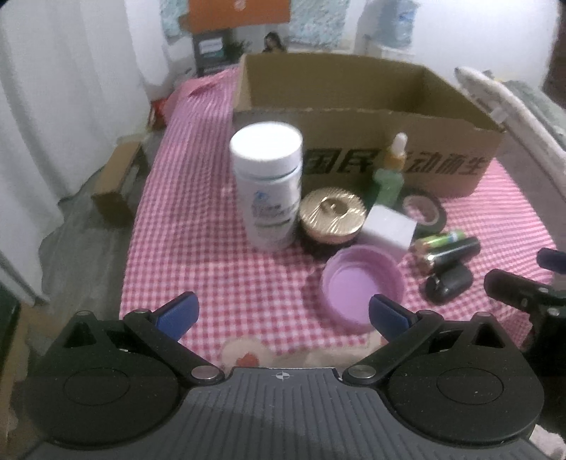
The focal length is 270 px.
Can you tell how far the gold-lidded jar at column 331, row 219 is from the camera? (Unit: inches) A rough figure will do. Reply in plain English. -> The camera is separated from the gold-lidded jar at column 331, row 219 by 8 inches.
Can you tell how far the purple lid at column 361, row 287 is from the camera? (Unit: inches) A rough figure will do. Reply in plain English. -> The camera is separated from the purple lid at column 361, row 287 by 8 inches.
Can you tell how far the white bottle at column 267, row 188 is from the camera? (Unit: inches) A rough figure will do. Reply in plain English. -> The camera is separated from the white bottle at column 267, row 188 by 7 inches.
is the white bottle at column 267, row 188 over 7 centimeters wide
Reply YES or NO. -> NO
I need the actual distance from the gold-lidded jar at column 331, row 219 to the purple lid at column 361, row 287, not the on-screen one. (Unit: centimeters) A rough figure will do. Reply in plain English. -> The vector from the gold-lidded jar at column 331, row 219 to the purple lid at column 361, row 287 has a length of 6 centimeters.
